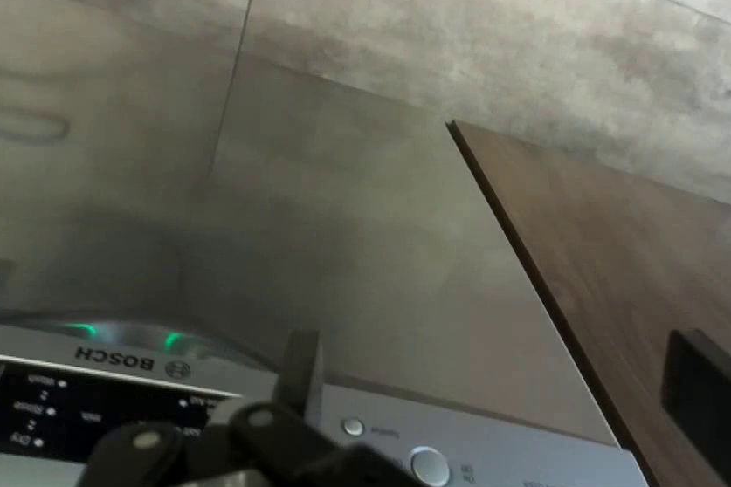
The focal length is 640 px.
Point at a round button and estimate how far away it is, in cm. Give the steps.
Location: (431, 467)
Endpoints: (410, 456), (450, 476)
Apparent span = √((450 − 410)² + (476 − 456)²) = 45 px
True span ≈ 2.2 cm
Depth = focal length × true span ÷ apparent span = 640 × 2.2 ÷ 45 = 31.3 cm
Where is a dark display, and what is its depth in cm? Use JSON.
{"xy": [93, 401], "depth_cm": 27.9}
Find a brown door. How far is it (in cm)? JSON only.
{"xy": [624, 258], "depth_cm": 68.0}
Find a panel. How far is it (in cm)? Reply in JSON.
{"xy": [14, 480], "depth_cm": 24.3}
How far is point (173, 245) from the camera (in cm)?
42.0
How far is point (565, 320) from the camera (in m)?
0.521
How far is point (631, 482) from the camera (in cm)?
36.8
